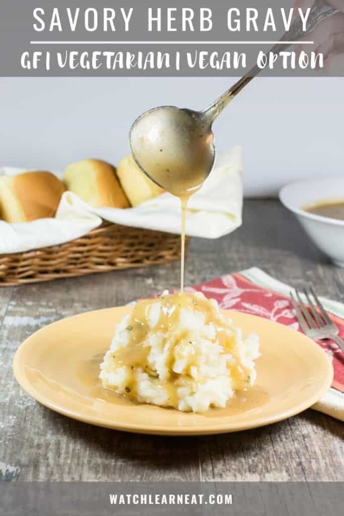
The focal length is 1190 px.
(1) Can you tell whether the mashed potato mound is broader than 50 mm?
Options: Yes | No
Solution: Yes
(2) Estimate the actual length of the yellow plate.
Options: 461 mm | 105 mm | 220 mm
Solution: 220 mm
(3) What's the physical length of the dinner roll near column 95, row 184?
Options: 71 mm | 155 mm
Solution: 71 mm
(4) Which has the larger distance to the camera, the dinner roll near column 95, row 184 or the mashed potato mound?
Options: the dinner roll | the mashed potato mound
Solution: the dinner roll
